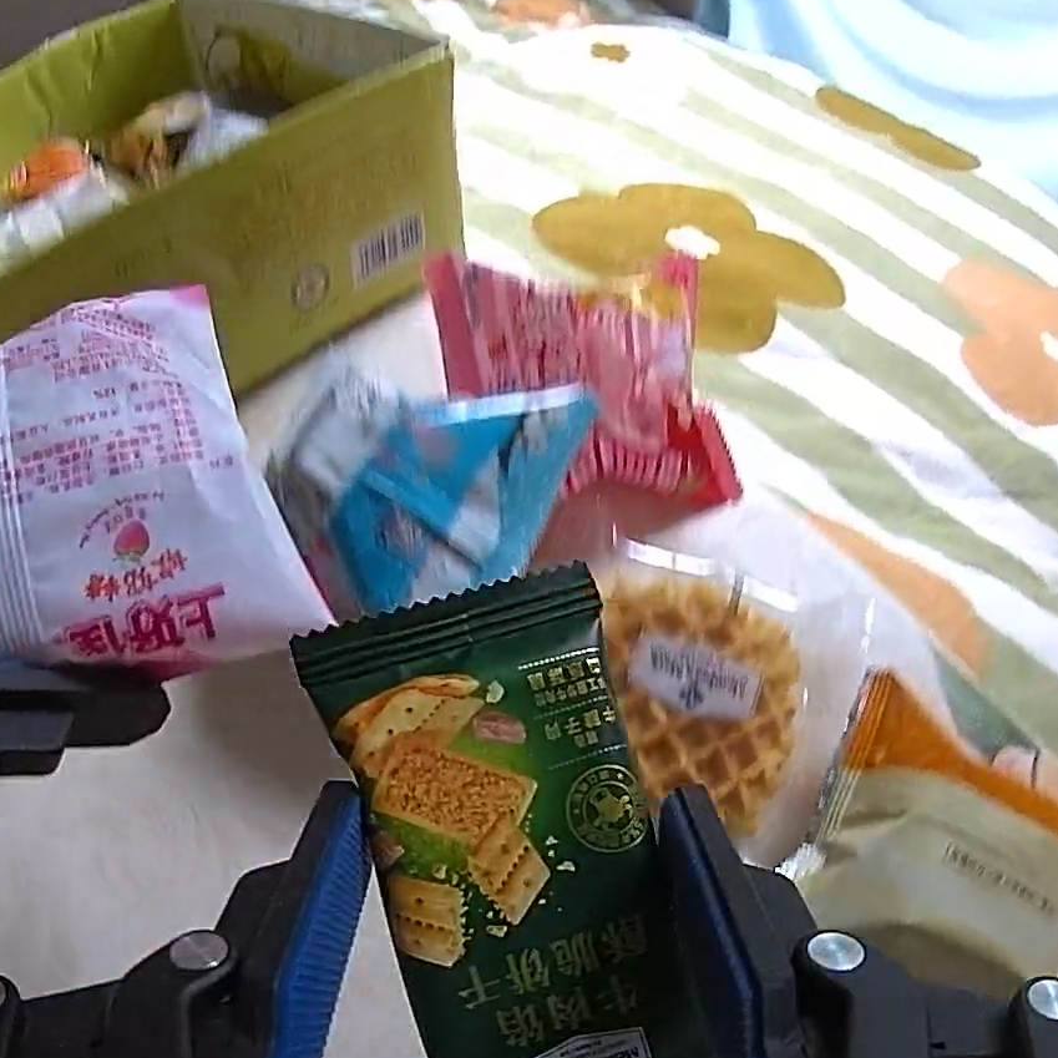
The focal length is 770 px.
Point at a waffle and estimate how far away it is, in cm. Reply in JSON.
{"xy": [727, 753], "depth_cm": 22.0}
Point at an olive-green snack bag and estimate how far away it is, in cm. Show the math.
Position in the image: (470, 714)
Edge pixels: (388, 915), (653, 836)
Span in pixels = sqrt((653 - 388)^2 + (915 - 836)^2) = 277 px
Real span ≈ 4.1 cm
Depth = focal length * real span / span in pixels = 770 * 4.1 / 277 = 11.4 cm
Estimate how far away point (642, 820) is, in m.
0.111
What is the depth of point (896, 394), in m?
0.574
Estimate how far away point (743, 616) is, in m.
0.239
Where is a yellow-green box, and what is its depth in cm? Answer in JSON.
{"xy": [310, 224], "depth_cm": 27.2}
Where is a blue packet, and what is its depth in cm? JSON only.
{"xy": [408, 500], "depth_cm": 21.6}
